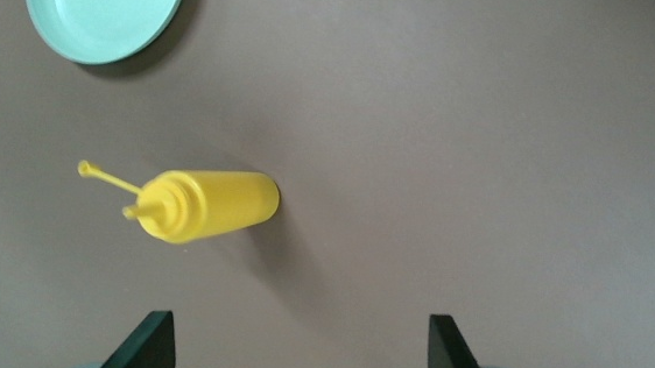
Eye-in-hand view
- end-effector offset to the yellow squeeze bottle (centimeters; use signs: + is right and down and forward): [-8, -2, +13]
